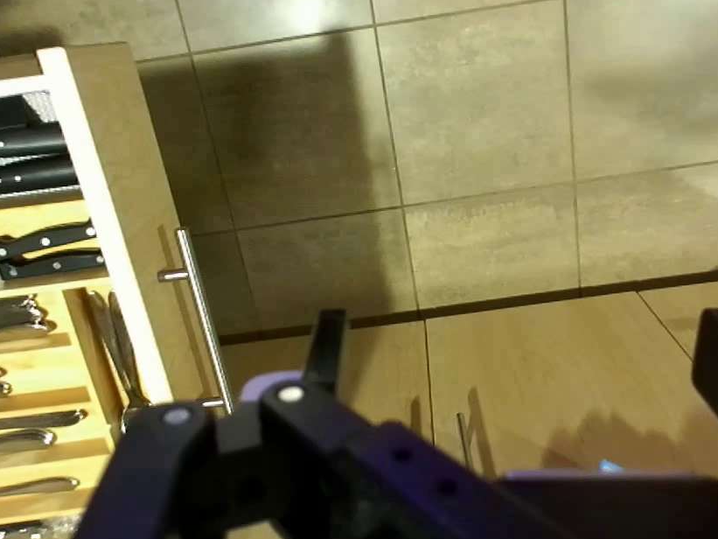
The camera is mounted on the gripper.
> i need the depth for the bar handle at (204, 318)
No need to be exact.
approx. 0.56 m
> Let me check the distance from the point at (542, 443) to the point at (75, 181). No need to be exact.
approx. 0.65 m
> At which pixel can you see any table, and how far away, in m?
I don't see the table anywhere in the frame.
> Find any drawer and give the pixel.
(135, 169)
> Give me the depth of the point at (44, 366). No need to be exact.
approx. 0.64 m
